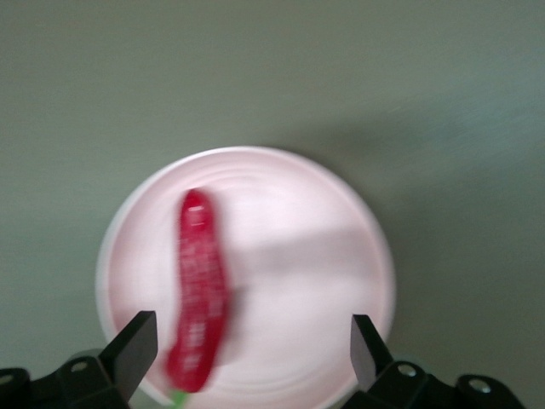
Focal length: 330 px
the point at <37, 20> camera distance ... 23.6 centimetres
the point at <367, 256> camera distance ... 22.6 centimetres
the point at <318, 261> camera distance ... 23.6 centimetres
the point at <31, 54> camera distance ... 23.8 centimetres
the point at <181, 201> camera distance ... 22.4 centimetres
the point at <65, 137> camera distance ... 24.3 centimetres
